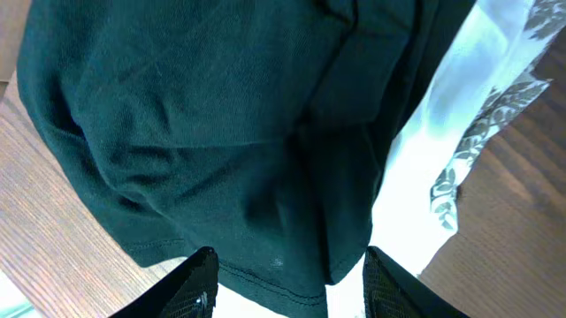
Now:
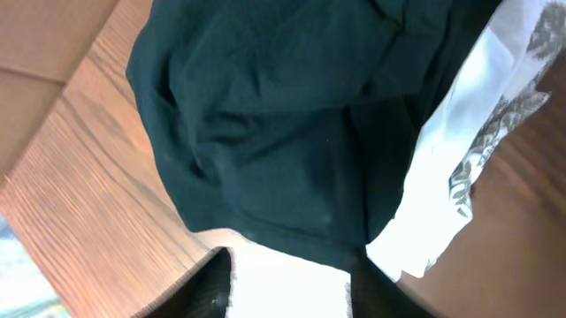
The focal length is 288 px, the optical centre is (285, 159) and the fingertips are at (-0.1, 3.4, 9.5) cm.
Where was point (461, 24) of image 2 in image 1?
[437, 10]
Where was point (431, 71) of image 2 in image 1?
[396, 80]
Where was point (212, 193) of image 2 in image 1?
[157, 225]
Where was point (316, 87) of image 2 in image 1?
[235, 119]
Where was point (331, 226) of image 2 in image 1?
[284, 272]
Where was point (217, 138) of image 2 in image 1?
[133, 177]
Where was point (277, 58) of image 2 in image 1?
[186, 79]
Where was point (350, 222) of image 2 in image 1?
[304, 272]
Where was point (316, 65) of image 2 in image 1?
[236, 87]
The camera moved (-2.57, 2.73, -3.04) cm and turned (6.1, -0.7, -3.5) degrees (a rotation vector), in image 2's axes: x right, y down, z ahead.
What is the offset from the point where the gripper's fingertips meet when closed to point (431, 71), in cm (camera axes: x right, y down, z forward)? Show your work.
In image 1: (396, 80)
Lens distortion: small
Without the rotation = (396, 80) rotated by (-6.1, 0.7, 3.5) degrees = (401, 119)
Shift in y = 119 - 71 = 48 px
Pixels from centre = 119 - 159 = -40 px
Depth = (focal length · move down - pixels from centre · move ahead) / shift = (288 · 2.73 - (-40) · (-3.04)) / 48 = (786.24 - 121.6) / 48 = 664.64 / 48 = 13.8 cm
Right of the camera = (x - centre x) · depth / focal length = (431 - 285) · 13.8 / 288 = 7.0 cm
Down from the camera = (y - centre y) · depth / focal length = (71 - 159) · 13.8 / 288 = -4.2 cm
Offset = (right, down, depth) - fingertips = (7.0, -4.2, 13.8) - (-0.1, 3.4, 9.5) = (7.1, -7.6, 4.3) cm
Between the fingers? no
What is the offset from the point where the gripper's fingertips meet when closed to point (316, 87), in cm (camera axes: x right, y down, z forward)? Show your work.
In image 1: (235, 119)
Lens distortion: small
Without the rotation = (235, 119) rotated by (-6.1, 0.7, 3.5) degrees = (241, 147)
Shift in x = 241 - 316 = -75 px
Pixels from centre = 241 - 285 = -44 px
Depth = (focal length · move right - pixels from centre · move ahead) / shift = (288 · (-2.57) - (-44) · (-3.04)) / (-75) = (-740.16 - 133.76) / (-75) = -873.92 / (-75) = 11.7 cm
Right of the camera = (x - centre x) · depth / focal length = (316 - 285) · 11.7 / 288 = 1.3 cm
Down from the camera = (y - centre y) · depth / focal length = (87 - 159) · 11.7 / 288 = -2.9 cm
Offset = (right, down, depth) - fingertips = (1.3, -2.9, 11.7) - (-0.1, 3.4, 9.5) = (1.4, -6.3, 2.2) cm
Between the fingers? no
